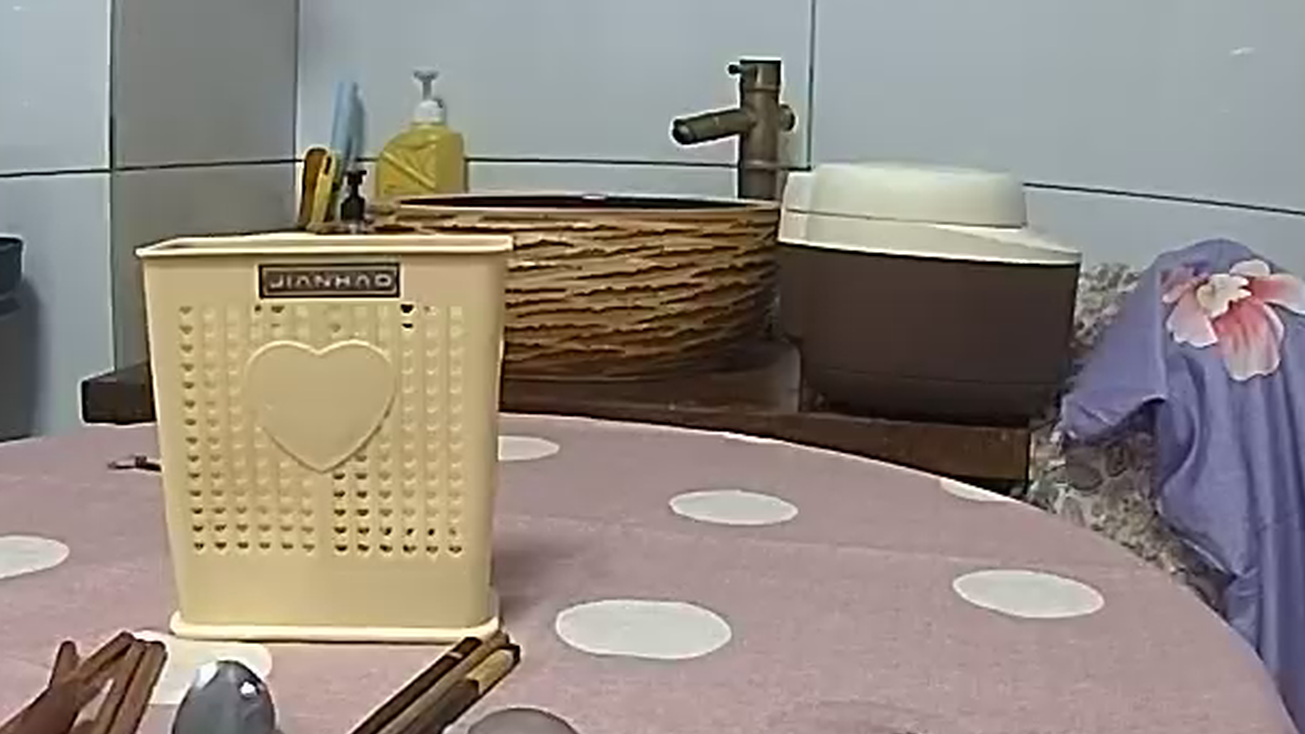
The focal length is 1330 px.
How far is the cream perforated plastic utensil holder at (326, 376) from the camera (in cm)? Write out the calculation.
True span: about 13.1 cm
Edge pixels: (158, 434), (494, 439)
Span in pixels = sqrt((494 - 158)^2 + (439 - 434)^2) = 336 px
Depth = focal length * true span / span in pixels = 1330 * 13.1 / 336 = 51.9 cm
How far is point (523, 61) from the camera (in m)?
1.410
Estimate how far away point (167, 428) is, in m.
0.489
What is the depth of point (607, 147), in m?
1.419
